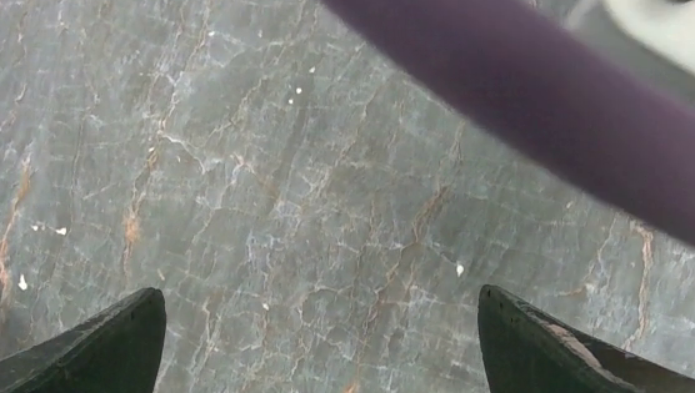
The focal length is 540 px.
[request] Not the pixel distance, the real one: how far is the spot at (x=4, y=216) from the spot at (x=388, y=282) in cm?
[reply] 27.6 centimeters.
[request] Camera distance of the spot at (x=460, y=363) in cm?
[reply] 25.7 centimeters.
[request] Need the closer of the spot at (x=4, y=216) and the spot at (x=415, y=135) to the camera.
[reply] The spot at (x=415, y=135).
[request] Where along the depth axis is the spot at (x=169, y=95), counting from the camera in cm?
[reply] 33.4 centimeters.
[request] Nearer to camera: the spot at (x=8, y=107), or the spot at (x=434, y=389)?
[reply] The spot at (x=434, y=389).
[request] Give me the range from the camera to the spot at (x=388, y=282). (Unit: cm)
[reply] 27.4 centimeters.
[request] For the log: distance between the spot at (x=434, y=389) and the spot at (x=169, y=95) in cm?
[reply] 23.1 centimeters.
